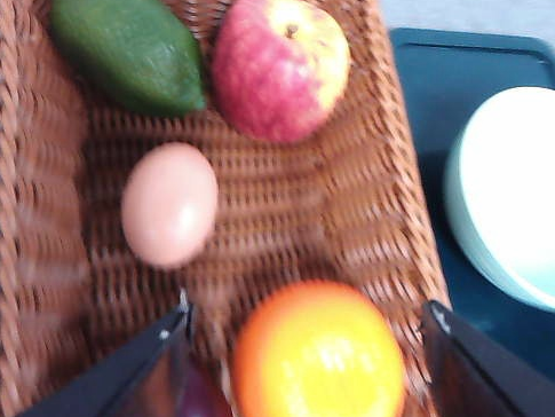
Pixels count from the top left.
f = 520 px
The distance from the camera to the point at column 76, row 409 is 8.5 cm.
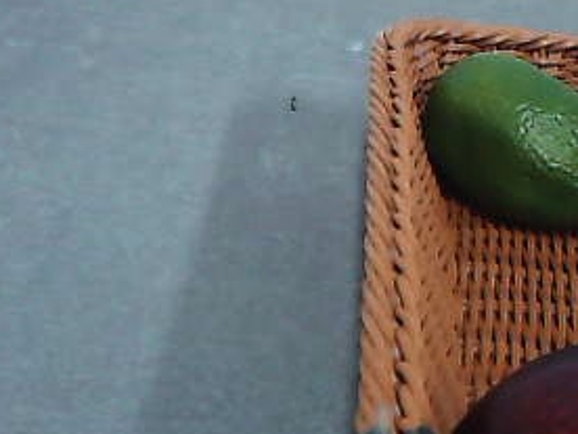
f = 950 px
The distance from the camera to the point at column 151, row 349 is 31.4 cm.
